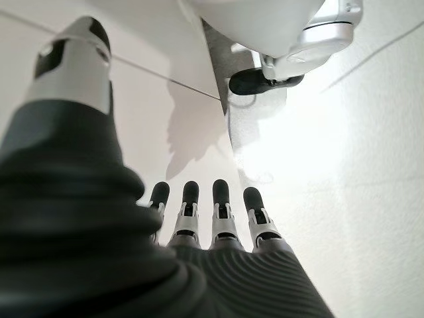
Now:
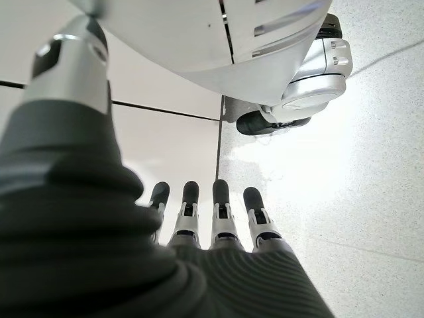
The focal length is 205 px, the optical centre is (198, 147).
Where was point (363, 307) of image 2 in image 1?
[421, 236]
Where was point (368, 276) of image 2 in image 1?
[415, 204]
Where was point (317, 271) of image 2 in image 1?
[365, 218]
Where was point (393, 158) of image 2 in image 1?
[397, 80]
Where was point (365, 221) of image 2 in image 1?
[393, 151]
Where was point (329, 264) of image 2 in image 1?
[374, 206]
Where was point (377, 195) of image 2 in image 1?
[395, 121]
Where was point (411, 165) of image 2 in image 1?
[416, 81]
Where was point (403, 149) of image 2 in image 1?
[404, 68]
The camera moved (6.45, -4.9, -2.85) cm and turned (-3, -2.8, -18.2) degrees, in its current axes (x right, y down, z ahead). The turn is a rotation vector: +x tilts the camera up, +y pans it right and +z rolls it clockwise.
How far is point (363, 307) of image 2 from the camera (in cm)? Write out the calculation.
Match in image 1: (421, 236)
Lens distortion: too large to triangulate
Depth ≈ 55.6 cm
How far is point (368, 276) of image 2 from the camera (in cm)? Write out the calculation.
Match in image 1: (415, 204)
Lens distortion: too large to triangulate
Depth ≈ 54.1 cm
